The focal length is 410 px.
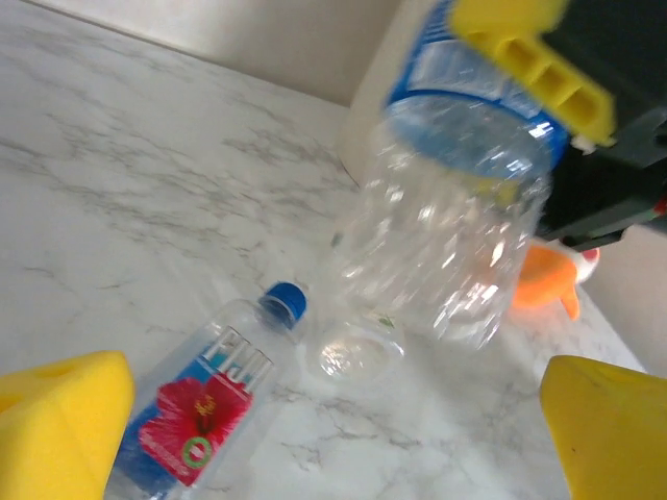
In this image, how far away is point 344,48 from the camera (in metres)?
0.583

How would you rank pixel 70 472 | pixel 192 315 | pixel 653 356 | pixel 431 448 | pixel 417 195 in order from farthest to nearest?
pixel 653 356 → pixel 431 448 → pixel 192 315 → pixel 417 195 → pixel 70 472

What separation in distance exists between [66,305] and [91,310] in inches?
0.55

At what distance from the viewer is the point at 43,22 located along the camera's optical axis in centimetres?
41.6

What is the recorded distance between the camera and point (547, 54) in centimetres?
11.0

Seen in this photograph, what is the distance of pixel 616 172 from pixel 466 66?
0.233 ft

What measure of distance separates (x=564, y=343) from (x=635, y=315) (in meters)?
0.214

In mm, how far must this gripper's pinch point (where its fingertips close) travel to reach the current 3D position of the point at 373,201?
74

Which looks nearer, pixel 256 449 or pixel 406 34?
pixel 256 449

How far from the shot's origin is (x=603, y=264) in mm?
664

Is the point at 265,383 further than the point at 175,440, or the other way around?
the point at 265,383

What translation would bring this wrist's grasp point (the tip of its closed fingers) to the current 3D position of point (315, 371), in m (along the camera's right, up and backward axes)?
(-0.014, -0.062, -0.208)

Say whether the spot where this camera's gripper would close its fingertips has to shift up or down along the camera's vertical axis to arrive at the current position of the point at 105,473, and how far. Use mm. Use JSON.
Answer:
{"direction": "down", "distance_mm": 19}

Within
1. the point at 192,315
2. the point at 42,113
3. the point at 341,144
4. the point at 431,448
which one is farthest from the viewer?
the point at 341,144

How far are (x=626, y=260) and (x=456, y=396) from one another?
0.467 metres

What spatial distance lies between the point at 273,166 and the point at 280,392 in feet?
0.833

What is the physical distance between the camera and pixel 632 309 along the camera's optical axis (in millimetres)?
625

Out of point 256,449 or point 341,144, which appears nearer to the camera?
point 256,449

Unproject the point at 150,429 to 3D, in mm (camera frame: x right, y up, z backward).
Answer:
(-81, -81, -180)

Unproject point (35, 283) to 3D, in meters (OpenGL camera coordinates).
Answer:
(-0.182, -0.022, -0.248)

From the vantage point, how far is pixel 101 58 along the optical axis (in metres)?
0.424

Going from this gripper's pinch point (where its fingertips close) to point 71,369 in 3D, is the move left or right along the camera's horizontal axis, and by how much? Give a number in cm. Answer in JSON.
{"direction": "left", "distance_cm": 5.4}

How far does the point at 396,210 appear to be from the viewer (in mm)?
149

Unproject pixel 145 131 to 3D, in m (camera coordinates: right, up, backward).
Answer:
(-0.177, 0.110, -0.384)

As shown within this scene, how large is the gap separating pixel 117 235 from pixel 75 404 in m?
0.249

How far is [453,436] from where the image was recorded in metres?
0.326

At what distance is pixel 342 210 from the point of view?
0.455m
